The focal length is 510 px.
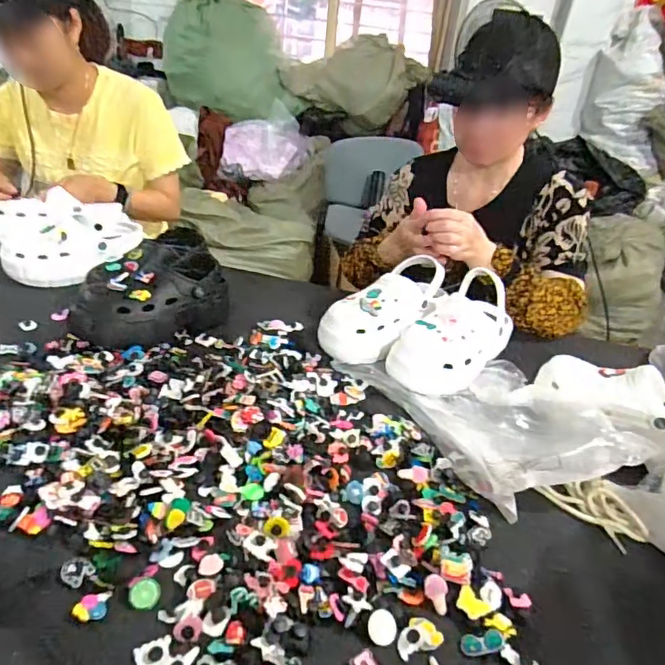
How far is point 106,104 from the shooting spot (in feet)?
3.62

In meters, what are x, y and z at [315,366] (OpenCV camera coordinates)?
(-0.026, 0.052, 0.775)

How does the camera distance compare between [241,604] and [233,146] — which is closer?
[241,604]

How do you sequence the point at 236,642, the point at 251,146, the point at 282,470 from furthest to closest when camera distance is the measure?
the point at 251,146 > the point at 282,470 > the point at 236,642

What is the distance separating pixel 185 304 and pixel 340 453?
350 millimetres

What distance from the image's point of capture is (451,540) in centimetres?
53.5

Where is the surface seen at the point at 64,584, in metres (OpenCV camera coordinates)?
(-0.244, 0.230, 0.464)

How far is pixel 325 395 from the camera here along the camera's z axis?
28.15 inches

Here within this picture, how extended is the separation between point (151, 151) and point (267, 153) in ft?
5.05

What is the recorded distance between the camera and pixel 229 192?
265.7 cm

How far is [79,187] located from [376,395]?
0.76 m

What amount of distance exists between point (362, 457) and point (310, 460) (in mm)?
72

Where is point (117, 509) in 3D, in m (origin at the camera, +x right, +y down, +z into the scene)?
(-0.222, 0.183, 0.525)

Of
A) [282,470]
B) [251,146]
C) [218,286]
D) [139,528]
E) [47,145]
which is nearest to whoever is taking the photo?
[139,528]

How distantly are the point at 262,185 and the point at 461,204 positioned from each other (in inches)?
70.40

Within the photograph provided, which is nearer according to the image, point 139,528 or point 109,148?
point 139,528

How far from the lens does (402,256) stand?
936 mm

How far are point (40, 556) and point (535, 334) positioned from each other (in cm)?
80.7

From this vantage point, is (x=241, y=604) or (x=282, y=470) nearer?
(x=241, y=604)

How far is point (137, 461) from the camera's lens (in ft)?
1.90

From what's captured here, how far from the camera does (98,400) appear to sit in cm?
63.7

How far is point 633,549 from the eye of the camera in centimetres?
55.5

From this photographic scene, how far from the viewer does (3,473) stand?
56.1 cm
